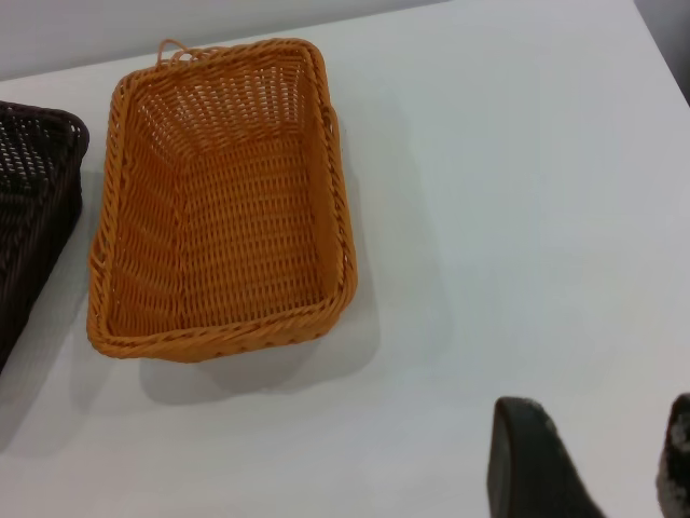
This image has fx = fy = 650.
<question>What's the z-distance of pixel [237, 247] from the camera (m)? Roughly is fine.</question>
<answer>0.61 m from the camera.</answer>
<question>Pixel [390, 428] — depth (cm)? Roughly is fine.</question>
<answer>Close to 49 cm.</answer>
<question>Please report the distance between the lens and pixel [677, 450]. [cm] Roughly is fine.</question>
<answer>12 cm from the camera.</answer>
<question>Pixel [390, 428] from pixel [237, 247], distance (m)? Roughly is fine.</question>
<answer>~0.23 m</answer>
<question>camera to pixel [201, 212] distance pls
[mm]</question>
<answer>Approximately 640 mm.</answer>
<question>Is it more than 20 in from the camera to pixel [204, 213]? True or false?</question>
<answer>true</answer>
